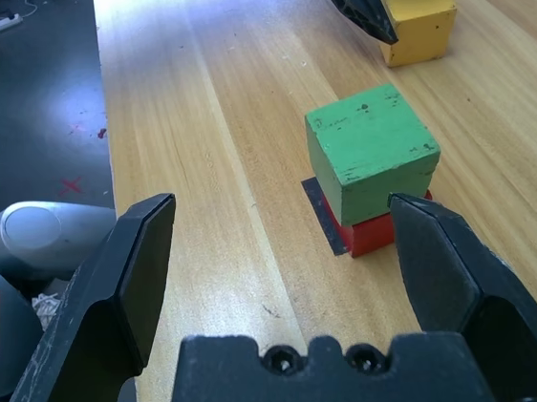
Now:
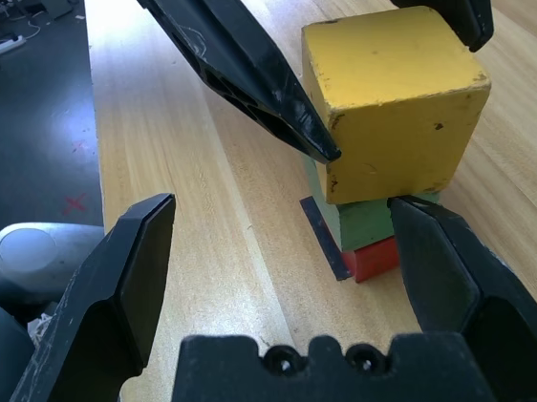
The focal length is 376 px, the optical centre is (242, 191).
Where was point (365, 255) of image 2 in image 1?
[362, 230]
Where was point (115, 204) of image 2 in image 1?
[125, 182]
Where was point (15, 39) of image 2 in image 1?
[12, 17]
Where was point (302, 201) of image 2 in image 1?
[303, 182]
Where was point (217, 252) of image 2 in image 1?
[223, 228]
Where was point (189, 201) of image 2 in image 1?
[197, 180]
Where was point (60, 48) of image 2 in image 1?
[58, 28]
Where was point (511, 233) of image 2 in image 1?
[495, 215]
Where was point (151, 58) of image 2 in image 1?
[159, 42]
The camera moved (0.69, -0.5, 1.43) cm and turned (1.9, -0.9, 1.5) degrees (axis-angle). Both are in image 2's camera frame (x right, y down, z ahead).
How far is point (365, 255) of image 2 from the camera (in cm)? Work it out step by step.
Match in image 1: (362, 230)
Lens distortion: small
Corrected for the turn = (362, 230) rotated by (-1.9, 0.9, -1.5) degrees = (370, 240)
Parallax in y = 240 − 255 = -15 px
Pixels from centre = 240 − 191 = 49 px
Depth = (focal length × move down − pixels from centre × move ahead) ÷ parallax = (376 × (-0.5) − 49 × 1.43) ÷ (-15) = (-188 − 70.07) ÷ (-15) = -258.07 ÷ (-15) = 17.2 cm
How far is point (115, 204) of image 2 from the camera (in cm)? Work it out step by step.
Match in image 1: (125, 182)
Lens distortion: small
Corrected for the turn = (125, 182) rotated by (-1.9, 0.9, -1.5) degrees = (131, 197)
Parallax in x = 131 − 115 = 16 px
Pixels from centre = 131 − 242 = -111 px
Depth = (focal length × move right − pixels from centre × move ahead) ÷ parallax = (376 × 0.69 − (-111) × 1.43) ÷ 16 = (259.44 − (-158.73)) ÷ 16 = 418.17 ÷ 16 = 26.1 cm
